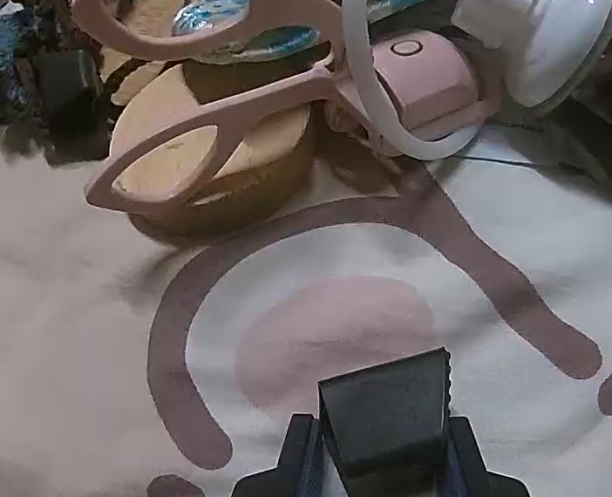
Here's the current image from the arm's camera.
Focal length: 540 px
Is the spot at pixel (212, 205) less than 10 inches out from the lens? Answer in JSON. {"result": true}
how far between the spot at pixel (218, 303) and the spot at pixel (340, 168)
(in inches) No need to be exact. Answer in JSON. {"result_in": 2}
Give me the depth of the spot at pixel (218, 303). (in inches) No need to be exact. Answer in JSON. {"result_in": 6}
